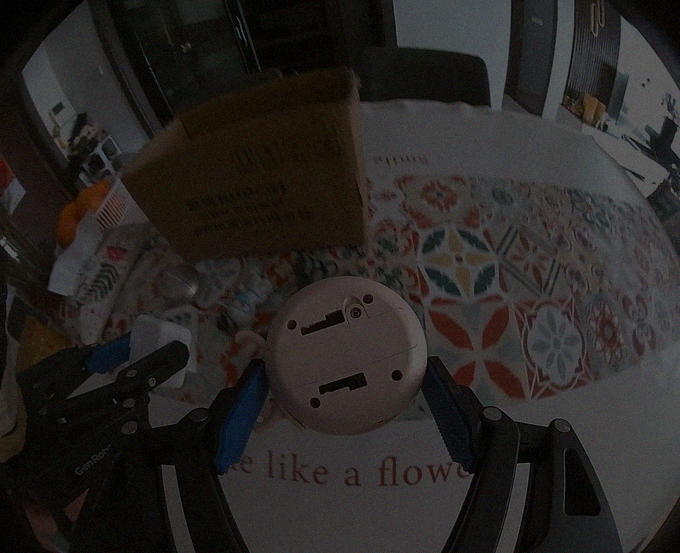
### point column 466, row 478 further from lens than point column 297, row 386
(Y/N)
Y.

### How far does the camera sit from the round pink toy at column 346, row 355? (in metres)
0.099 m.

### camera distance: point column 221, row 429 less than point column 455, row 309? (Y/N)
Y.

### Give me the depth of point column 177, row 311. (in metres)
0.251 m.

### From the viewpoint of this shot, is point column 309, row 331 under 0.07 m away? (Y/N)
N.

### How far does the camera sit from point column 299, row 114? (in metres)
0.139 m.

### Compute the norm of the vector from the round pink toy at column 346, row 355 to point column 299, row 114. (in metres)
0.148 m.

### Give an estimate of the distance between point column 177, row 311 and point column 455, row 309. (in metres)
0.290 m.

